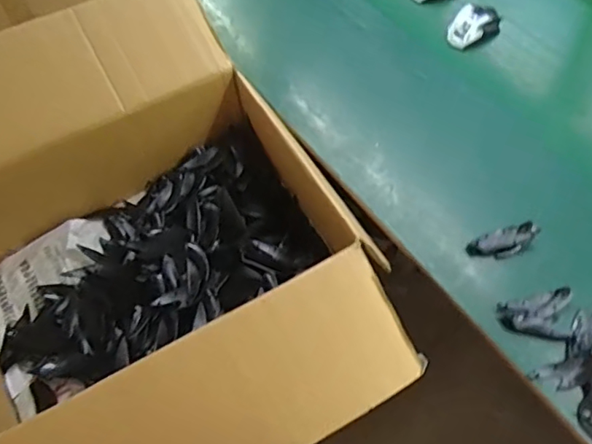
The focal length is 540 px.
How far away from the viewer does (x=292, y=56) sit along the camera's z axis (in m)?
1.022

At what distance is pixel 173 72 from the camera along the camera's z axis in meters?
0.861

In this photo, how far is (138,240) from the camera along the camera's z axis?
2.782 feet

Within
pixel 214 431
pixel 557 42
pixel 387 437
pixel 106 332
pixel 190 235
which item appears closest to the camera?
pixel 214 431

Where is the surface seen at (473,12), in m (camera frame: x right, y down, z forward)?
(0.325, -0.382, 0.979)

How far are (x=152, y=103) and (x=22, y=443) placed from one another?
46.2cm

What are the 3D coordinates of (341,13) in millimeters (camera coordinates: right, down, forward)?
(91, -411, 1071)

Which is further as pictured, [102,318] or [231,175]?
[231,175]

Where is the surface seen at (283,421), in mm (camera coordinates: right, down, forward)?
(-14, 238, 648)

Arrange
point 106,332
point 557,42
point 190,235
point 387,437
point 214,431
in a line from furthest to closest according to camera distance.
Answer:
point 387,437, point 557,42, point 190,235, point 106,332, point 214,431

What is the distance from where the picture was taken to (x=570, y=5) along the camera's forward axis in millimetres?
1171

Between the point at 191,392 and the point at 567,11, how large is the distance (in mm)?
1128

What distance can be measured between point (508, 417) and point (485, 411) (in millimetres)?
53

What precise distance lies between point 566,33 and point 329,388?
1015 mm

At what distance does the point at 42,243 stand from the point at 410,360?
0.589 meters

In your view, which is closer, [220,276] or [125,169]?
[220,276]

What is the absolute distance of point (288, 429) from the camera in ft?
2.121

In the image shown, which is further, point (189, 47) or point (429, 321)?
point (429, 321)

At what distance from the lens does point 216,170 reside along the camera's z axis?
88.7 cm

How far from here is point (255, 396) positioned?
25.43 inches

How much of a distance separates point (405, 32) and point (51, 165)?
65.9cm

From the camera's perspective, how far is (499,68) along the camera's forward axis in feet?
3.178

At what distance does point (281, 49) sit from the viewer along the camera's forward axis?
1.032 metres
